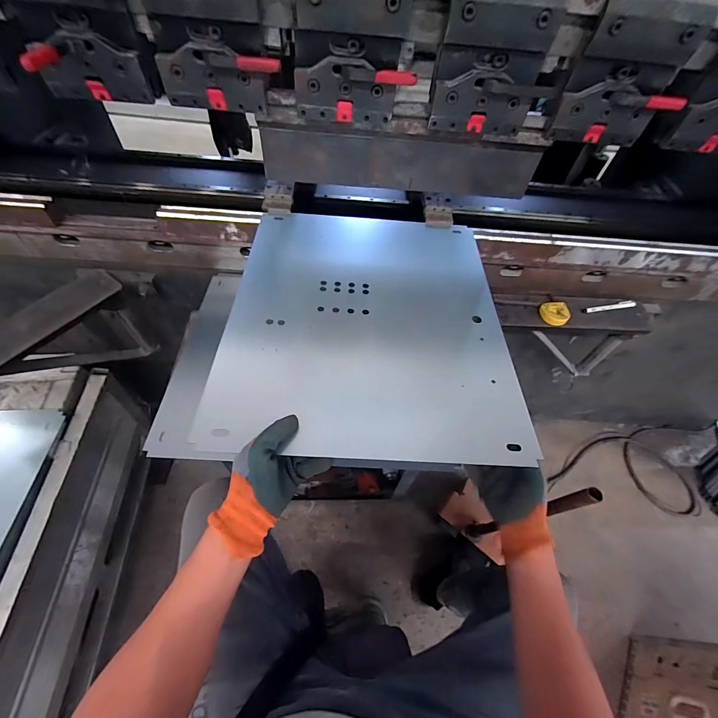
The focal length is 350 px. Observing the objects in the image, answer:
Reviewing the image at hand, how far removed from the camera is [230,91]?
1.733 ft

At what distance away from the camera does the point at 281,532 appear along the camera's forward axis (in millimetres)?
1152

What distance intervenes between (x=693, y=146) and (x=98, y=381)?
1321 millimetres

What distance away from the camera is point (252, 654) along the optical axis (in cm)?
48.6

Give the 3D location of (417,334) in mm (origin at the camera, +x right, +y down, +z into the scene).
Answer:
(98, -40, 575)

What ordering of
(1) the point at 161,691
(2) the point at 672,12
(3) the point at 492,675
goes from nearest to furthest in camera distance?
(1) the point at 161,691 < (2) the point at 672,12 < (3) the point at 492,675

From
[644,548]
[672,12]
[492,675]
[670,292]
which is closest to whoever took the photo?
[672,12]

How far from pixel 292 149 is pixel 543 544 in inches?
29.23

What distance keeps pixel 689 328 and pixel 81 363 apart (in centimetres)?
167.6

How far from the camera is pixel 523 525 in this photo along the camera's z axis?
18.94 inches

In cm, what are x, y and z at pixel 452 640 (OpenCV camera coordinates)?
(16.7, 50.5, 61.8)

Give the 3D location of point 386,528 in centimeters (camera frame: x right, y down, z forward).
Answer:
(9.4, 57.9, 117.7)

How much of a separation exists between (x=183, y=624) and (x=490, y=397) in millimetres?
443

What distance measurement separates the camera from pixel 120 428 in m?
0.964

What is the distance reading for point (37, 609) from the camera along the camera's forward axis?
0.694 meters

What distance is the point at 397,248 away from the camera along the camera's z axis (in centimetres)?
68.9

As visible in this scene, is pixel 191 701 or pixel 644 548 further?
pixel 644 548

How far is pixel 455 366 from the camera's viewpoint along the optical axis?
53.9 centimetres

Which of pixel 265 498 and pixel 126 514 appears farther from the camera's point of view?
pixel 126 514

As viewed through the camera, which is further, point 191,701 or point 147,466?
point 147,466

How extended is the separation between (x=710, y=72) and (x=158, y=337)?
1.250m

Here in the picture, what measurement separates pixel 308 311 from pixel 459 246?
1.182 ft

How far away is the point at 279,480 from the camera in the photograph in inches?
15.95
